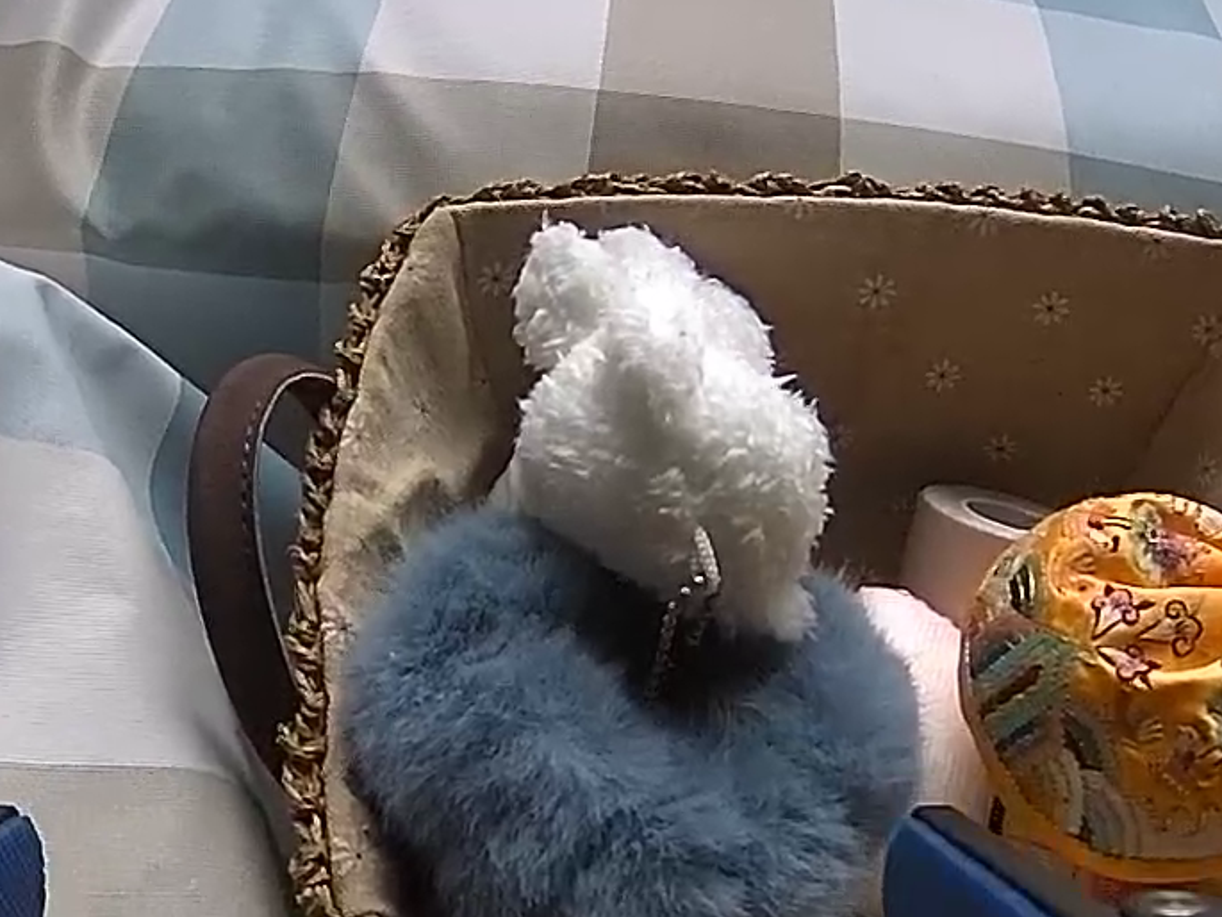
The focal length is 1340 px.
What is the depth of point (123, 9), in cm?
34.9
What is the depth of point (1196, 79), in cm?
32.6
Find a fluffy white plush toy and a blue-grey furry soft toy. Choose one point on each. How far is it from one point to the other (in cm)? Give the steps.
Fluffy white plush toy: pixel (659, 421), depth ≈ 21.1 cm
Blue-grey furry soft toy: pixel (580, 816), depth ≈ 20.1 cm
Gap in the image plane ≈ 6.3 cm
Depth gap = 21.1 - 20.1 = 1.0 cm
Straight-line distance = √(gap in the image plane² + depth gap²) = √(6.3² + 1.0²) = 6.4 cm
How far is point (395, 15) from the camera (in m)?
0.345
